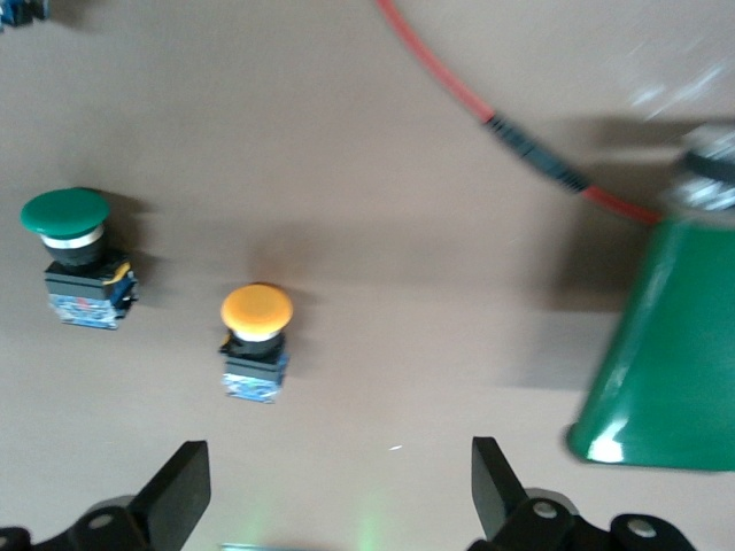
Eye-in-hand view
the yellow-orange button located at (256,310) depth along approach from the gripper tips: 9.7 cm
the green button located at (62,212) depth along approach from the gripper tips: 7.0 cm
planar TCP move to the green button located at (62,212): 14.8 cm left, 9.1 cm up
the yellow-orange button located at (256,310) L-R distance from jaws: 5.6 cm left
Image-frame vertical shift to point the fingers at the yellow-orange button located at (256,310): up
